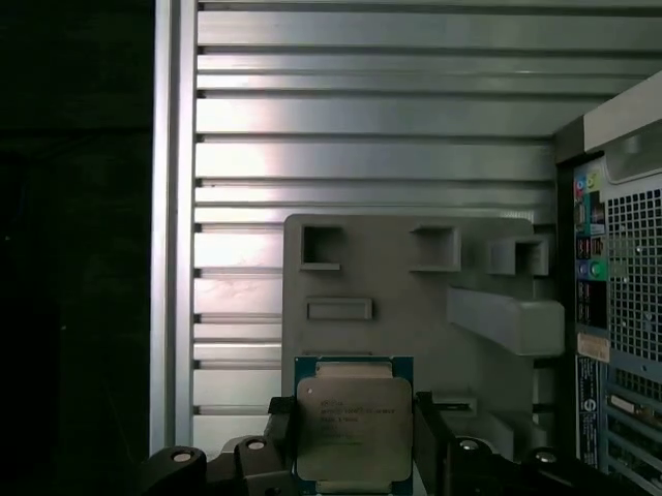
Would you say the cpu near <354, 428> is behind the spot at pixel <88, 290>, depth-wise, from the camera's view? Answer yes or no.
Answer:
No.
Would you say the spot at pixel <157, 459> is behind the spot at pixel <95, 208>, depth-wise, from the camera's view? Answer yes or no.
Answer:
No.
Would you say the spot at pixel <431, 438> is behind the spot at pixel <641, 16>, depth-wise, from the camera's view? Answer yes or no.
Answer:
No.
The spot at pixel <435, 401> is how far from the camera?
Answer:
Around 13.1 inches.
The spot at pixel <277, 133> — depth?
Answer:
Around 14.4 inches.
